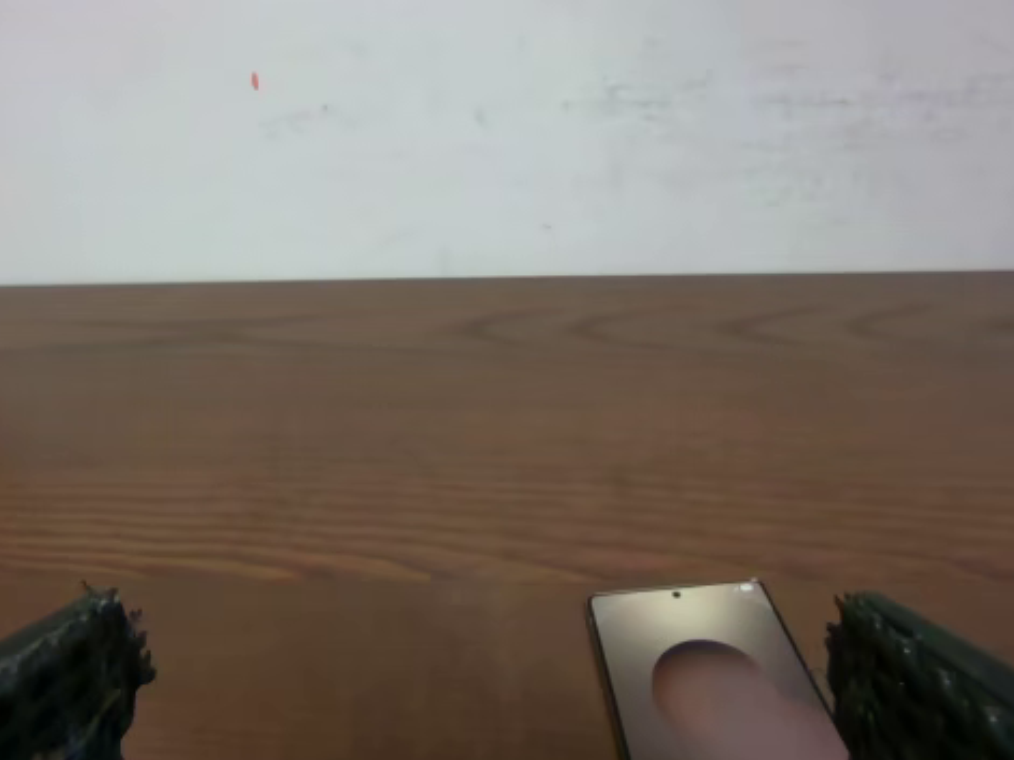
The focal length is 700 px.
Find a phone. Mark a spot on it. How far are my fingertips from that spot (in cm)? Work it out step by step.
Where the fingertips would meet: pixel (463, 636), depth ≈ 9.5 cm
Phone: pixel (702, 687), depth ≈ 26.7 cm
Forward = object depth - fingertip depth = 26.7 - 9.5 = 17.2 cm
Right of the fingertips ≈ 9.0 cm
Down from the fingertips ≈ 8.1 cm
Straight-line distance = sqrt(forward^2 + right^2 + down^2) = sqrt(17.2^2 + 9.0^2 + 8.1^2) = 21.0 cm
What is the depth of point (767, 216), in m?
0.571
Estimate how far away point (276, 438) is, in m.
0.423
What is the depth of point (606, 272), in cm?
60.4
